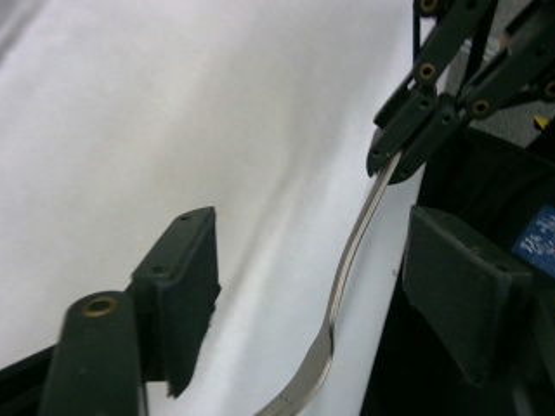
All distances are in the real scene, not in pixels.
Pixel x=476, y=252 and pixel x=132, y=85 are 199 mm apart.
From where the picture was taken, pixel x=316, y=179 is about 213 mm away.
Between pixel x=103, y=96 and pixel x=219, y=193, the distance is 85 mm.
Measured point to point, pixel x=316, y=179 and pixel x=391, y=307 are 81 mm apart.
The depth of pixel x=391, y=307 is 203 mm.
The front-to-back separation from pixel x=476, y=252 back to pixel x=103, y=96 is 131 mm.
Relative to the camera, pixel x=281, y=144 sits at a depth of 216 mm.
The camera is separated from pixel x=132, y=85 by 213 mm.
